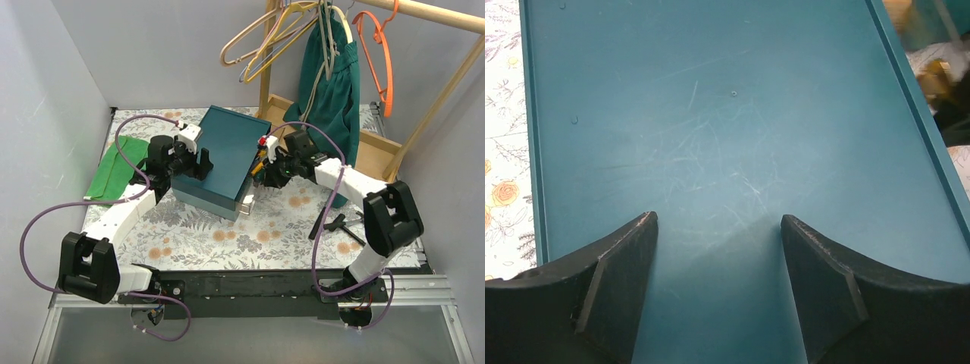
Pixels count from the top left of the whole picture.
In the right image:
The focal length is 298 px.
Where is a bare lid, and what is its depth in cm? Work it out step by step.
Pixel: (727, 114)
Edge pixels: (542, 182), (939, 182)
Size in pixels = 939 − 542 = 397 px
Physical size ≈ 21.6 cm
Distance from the camera = focal length × physical size ÷ size in pixels = 298 × 21.6 ÷ 397 = 16.2 cm
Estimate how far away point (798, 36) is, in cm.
18.5
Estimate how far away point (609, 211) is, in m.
0.15
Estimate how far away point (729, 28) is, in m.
0.18
